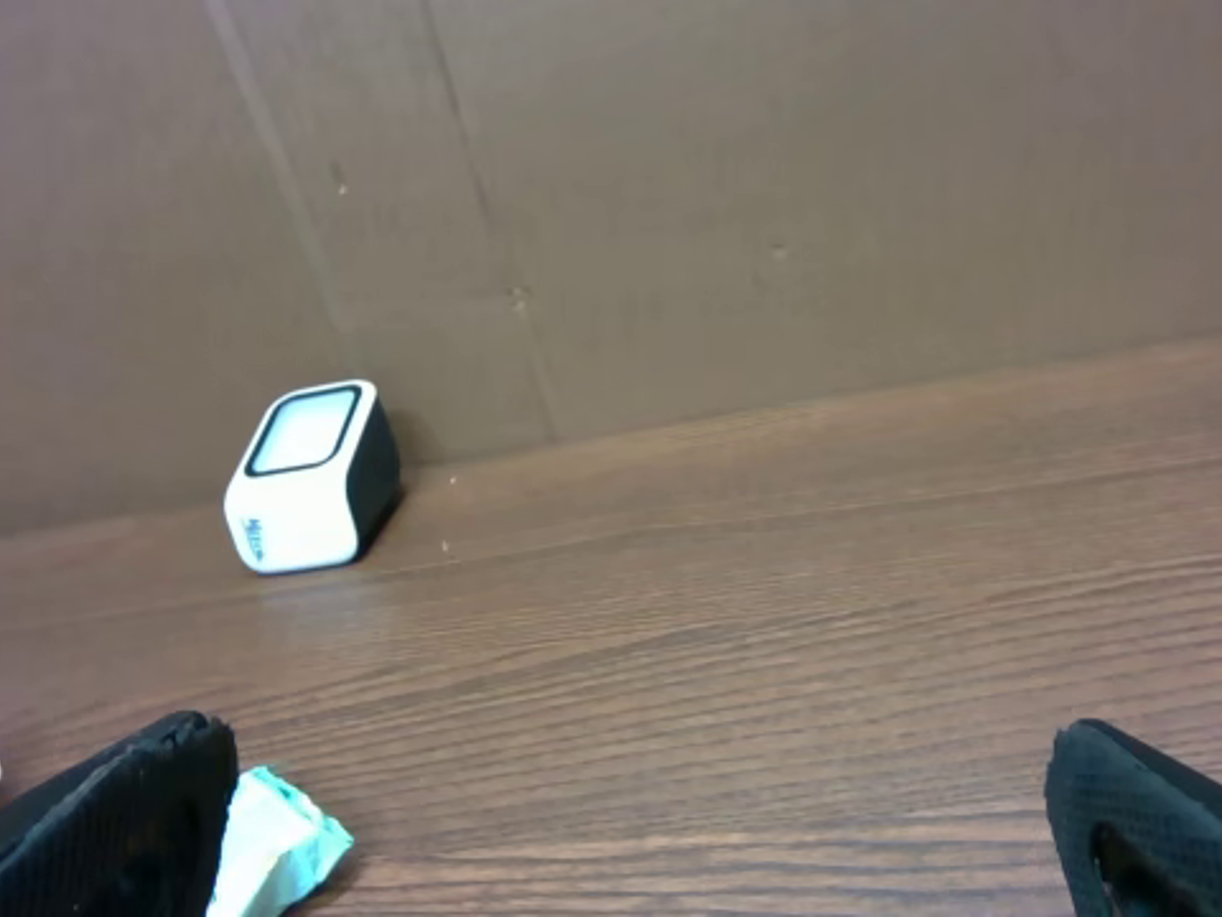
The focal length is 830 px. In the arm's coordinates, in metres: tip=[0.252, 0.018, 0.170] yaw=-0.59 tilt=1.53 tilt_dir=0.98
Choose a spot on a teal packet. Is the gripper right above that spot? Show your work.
Teal packet: at (288, 841)
Where the gripper would land: below the picture
Gap right in the picture ≈ -0.174 m
Gap up in the picture ≈ 0.137 m
Picture right, in the arm's axes = (cos(yaw), sin(yaw)) = (cos(-0.59), sin(-0.59)) = (0.831, -0.556)
Picture up, in the arm's axes = (-sin(yaw), cos(yaw)) = (0.556, 0.831)
Move = gap right · picture right + gap up · picture up = -0.174 · (0.831, -0.556) + 0.137 · (0.556, 0.831) = (-0.068, 0.211) m
New position = tip + move = (0.252, 0.018) + (-0.068, 0.211) = (0.184, 0.229) m
Length of the move = √((-0.068)² + 0.211²) = 0.222 m
Lined up (within 0.02 m)? 0.222 ≥ 0.02, so no
